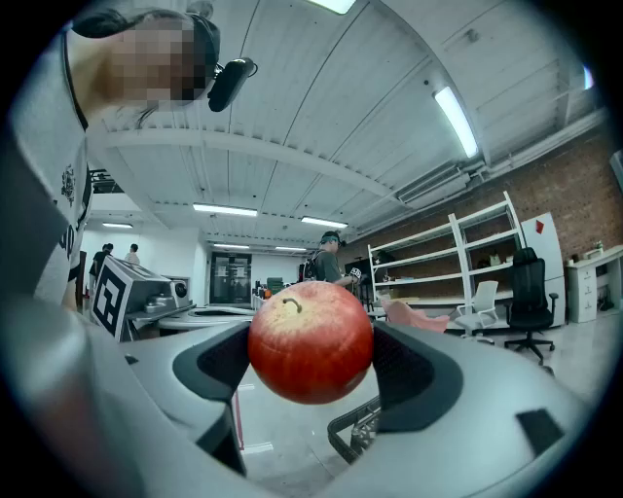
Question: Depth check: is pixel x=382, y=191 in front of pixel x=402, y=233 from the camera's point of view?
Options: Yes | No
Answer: Yes

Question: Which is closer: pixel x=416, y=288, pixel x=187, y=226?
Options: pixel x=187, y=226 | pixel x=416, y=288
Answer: pixel x=416, y=288

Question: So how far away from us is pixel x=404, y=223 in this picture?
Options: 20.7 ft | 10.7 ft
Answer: 10.7 ft

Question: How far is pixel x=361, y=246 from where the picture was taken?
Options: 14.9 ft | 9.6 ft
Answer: 14.9 ft

